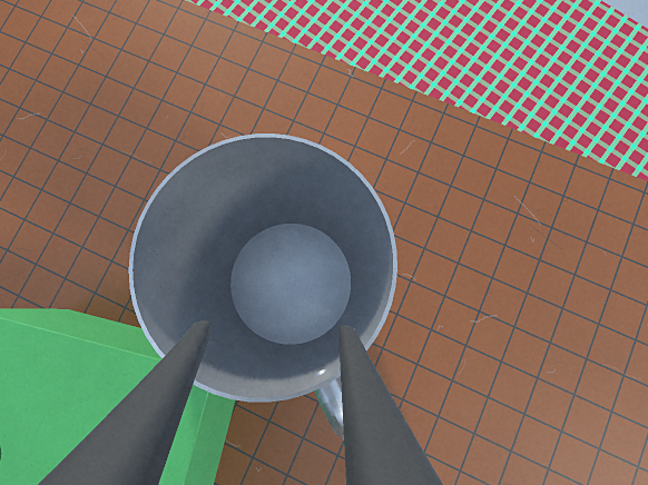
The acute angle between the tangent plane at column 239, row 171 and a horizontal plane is 88°.
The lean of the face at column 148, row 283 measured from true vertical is 1°.
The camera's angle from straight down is 9°.
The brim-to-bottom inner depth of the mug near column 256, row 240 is 11.1 centimeters.
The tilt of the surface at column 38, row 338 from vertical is 90°.
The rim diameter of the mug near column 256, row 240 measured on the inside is 8.6 centimeters.
